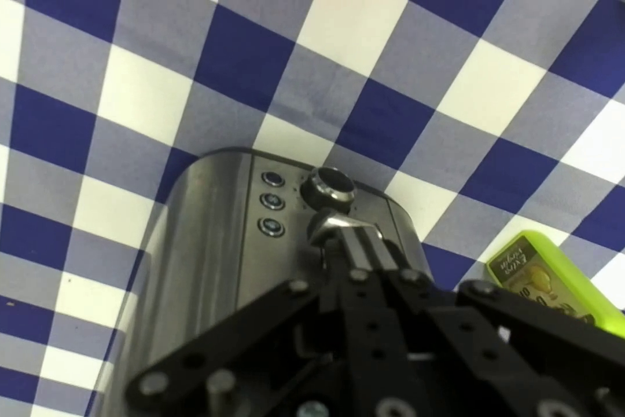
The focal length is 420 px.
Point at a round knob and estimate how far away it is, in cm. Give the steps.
Location: (333, 189)
Endpoints: (300, 186), (355, 193)
Span in pixels = √((355 - 300)² + (193 - 186)²) = 55 px
Real span ≈ 2.7 cm
Distance = focal length × real span / span in pixels = 420 × 2.7 / 55 = 20.6 cm
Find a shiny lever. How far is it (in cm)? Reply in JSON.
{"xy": [330, 222], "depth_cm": 17.8}
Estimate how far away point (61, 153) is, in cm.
25.4
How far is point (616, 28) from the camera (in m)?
0.22
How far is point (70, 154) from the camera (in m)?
0.25
